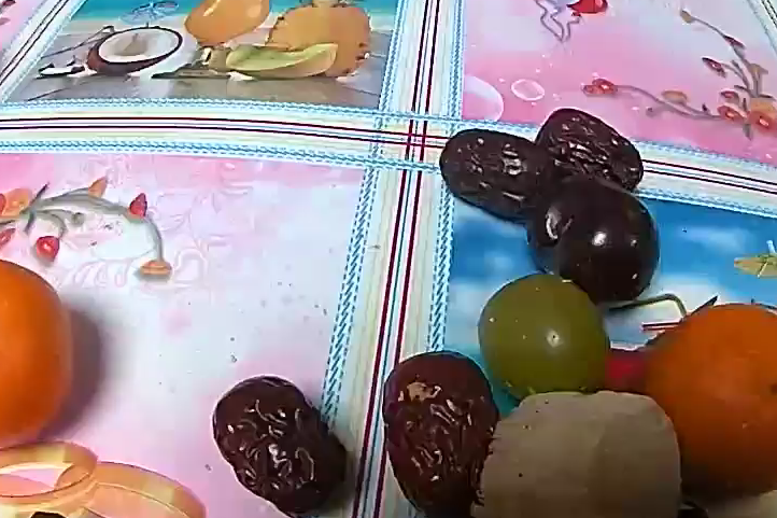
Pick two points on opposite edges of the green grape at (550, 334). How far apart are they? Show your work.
Real span ≈ 2.3 cm
Opposite edges: (479, 341), (605, 329)
Apparent span = √((605 − 479)² + (341 − 329)²) = 127 px
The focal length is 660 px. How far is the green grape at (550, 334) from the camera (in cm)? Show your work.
Depth = focal length × real span / apparent span = 660 × 2.3 / 127 = 12.0 cm
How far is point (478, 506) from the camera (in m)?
0.10
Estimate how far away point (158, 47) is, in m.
0.20
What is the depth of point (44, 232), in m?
0.15
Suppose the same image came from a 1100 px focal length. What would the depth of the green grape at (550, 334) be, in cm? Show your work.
Depth = focal length × real span / apparent span = 1100 × 2.3 / 127 = 19.9 cm
